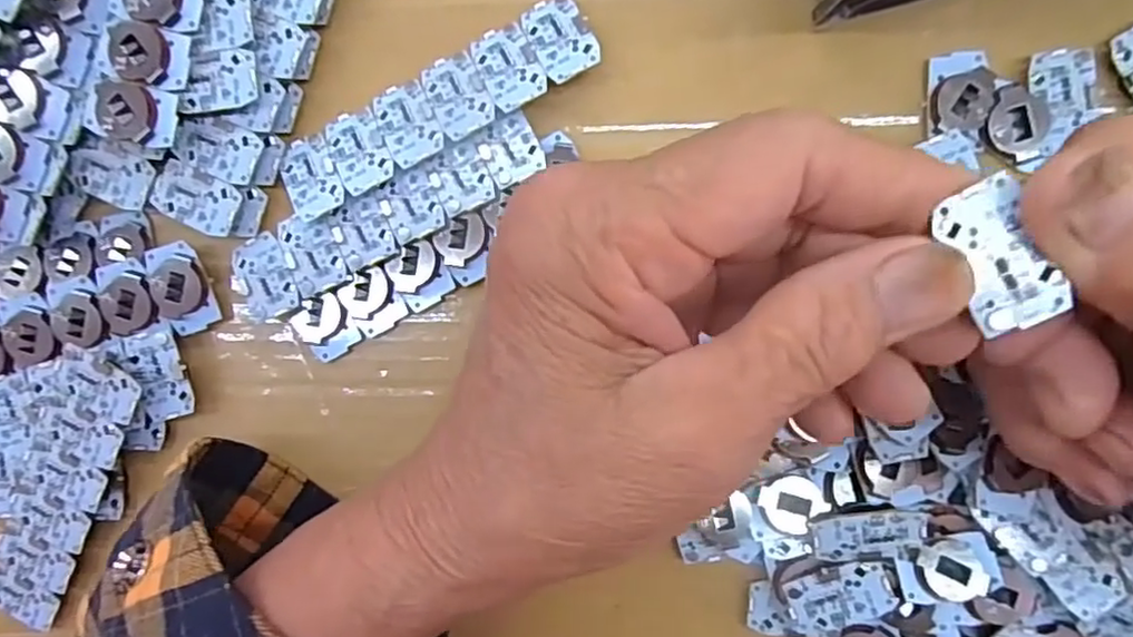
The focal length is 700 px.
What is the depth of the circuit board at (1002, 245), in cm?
13.8
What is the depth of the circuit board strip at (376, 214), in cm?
22.7
